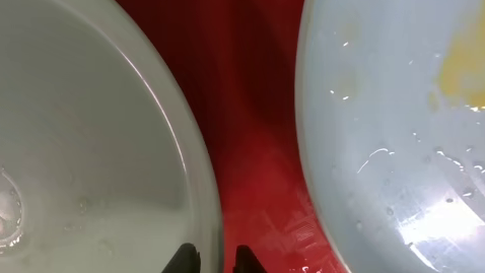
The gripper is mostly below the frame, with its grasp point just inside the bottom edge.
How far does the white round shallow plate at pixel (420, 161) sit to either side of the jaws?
It comes to 60 mm right.
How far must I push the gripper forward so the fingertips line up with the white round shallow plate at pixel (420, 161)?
Roughly 12 mm ahead of the tips.
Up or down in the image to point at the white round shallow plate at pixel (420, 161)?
Head up to aim at the white round shallow plate at pixel (420, 161).
